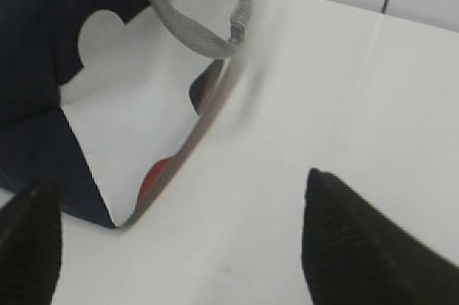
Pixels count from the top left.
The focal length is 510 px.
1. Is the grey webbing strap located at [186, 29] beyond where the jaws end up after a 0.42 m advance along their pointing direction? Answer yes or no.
No
